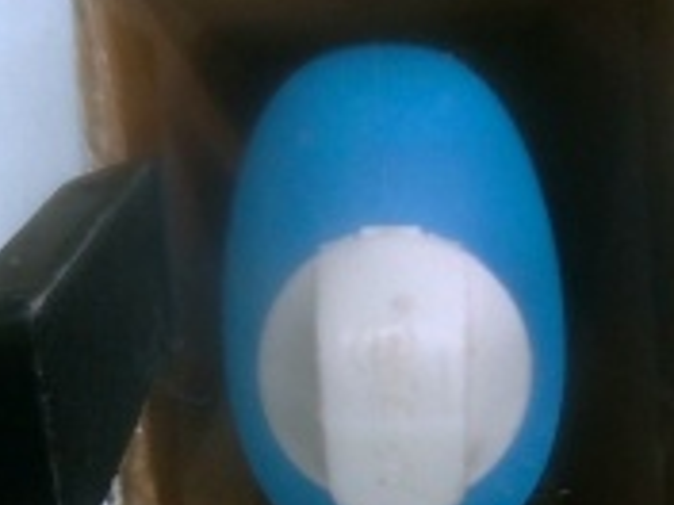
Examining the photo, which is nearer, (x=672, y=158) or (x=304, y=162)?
(x=304, y=162)

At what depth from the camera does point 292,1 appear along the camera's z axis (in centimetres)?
16.8

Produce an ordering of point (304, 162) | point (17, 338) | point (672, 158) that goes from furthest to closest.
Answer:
point (672, 158) > point (304, 162) > point (17, 338)

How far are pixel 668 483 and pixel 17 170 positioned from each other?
0.802 ft

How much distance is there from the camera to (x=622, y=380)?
0.569 feet

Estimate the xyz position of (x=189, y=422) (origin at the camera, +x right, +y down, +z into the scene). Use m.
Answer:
(-0.028, 0.033, 0.164)

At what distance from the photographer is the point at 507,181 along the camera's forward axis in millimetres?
121

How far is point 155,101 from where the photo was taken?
0.497ft

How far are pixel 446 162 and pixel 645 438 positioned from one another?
78 millimetres

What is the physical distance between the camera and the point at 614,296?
6.86 inches

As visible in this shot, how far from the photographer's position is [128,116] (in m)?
0.138

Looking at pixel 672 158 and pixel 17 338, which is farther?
pixel 672 158

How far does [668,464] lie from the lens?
151mm

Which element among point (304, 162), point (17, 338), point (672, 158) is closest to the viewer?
point (17, 338)

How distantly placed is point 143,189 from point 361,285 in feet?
0.091

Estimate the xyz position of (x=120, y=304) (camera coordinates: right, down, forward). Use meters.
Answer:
(-0.023, 0.005, 0.088)

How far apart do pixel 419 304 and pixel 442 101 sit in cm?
4.3

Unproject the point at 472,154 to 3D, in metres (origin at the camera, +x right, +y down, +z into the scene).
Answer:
(0.020, -0.015, 0.124)

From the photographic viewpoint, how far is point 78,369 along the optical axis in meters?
0.077

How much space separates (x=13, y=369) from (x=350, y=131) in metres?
0.065

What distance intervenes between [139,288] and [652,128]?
3.83 inches

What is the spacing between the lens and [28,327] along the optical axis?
6.8 centimetres
